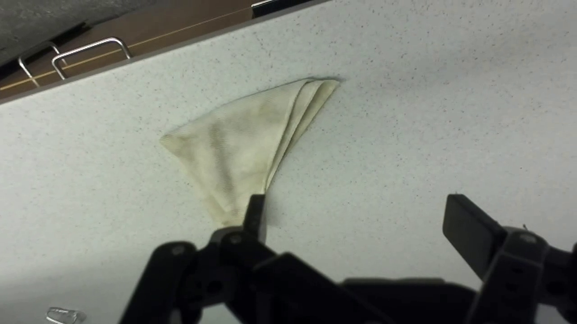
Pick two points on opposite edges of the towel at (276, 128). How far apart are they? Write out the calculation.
Real size: about 21.8 cm
Edge pixels: (192, 186), (334, 89)
Size in pixels = sqrt((334 - 192)^2 + (186 - 89)^2) = 172 px
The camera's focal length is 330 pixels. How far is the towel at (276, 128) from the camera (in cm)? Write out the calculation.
Distance from the camera = focal length * real size / size in pixels = 330 * 21.8 / 172 = 41.8 cm
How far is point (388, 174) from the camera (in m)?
0.43
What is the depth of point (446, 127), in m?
0.40
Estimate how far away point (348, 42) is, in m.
0.34
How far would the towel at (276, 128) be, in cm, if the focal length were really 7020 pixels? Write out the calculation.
Distance from the camera = focal length * real size / size in pixels = 7020 * 21.8 / 172 = 889.7 cm
